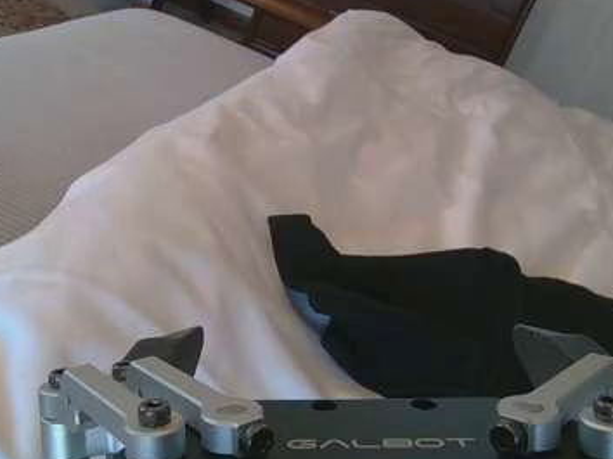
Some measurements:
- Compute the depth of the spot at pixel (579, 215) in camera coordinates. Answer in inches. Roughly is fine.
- 31 inches
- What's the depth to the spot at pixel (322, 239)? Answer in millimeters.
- 461 millimeters
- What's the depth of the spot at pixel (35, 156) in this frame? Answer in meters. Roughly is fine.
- 0.81 meters
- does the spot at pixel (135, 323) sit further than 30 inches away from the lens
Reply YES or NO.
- NO
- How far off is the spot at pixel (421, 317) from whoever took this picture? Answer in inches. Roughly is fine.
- 17 inches
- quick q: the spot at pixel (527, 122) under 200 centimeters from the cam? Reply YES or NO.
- YES
